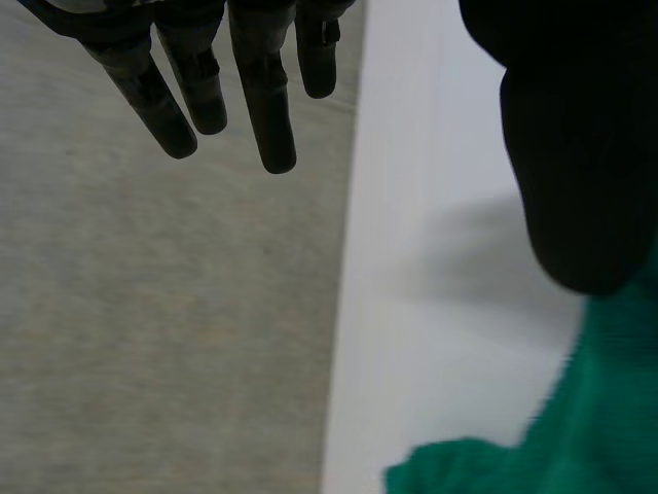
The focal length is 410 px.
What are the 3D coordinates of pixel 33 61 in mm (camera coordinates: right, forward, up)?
(-299, 403, 191)

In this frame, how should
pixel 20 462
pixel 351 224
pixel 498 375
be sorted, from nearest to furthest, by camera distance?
pixel 498 375 < pixel 20 462 < pixel 351 224

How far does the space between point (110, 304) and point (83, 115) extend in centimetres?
19.9

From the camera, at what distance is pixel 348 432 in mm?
463

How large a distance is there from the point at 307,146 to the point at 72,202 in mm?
272

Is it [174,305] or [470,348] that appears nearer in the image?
[470,348]

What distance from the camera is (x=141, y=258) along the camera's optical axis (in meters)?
0.436

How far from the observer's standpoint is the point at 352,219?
1.733ft

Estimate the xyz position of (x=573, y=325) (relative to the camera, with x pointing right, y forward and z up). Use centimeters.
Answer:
(14.7, 24.2, -4.6)

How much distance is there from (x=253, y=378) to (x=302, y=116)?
12.98 inches

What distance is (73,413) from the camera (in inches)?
15.91

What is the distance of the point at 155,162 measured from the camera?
44.5 cm

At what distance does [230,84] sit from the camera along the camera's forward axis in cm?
48.1

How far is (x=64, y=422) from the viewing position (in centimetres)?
40.1

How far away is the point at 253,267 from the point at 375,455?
24.5cm

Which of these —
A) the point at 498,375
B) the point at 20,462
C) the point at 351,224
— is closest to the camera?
the point at 498,375

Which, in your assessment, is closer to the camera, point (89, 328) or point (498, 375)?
point (498, 375)

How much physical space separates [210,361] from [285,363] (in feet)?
0.295

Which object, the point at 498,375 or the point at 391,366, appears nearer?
the point at 498,375

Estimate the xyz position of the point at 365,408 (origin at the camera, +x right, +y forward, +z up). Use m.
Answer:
(0.038, 0.435, -0.170)

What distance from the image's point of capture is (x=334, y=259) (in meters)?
0.527

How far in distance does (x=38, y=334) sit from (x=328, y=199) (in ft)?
1.145

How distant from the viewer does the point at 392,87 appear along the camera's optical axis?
18.58 inches
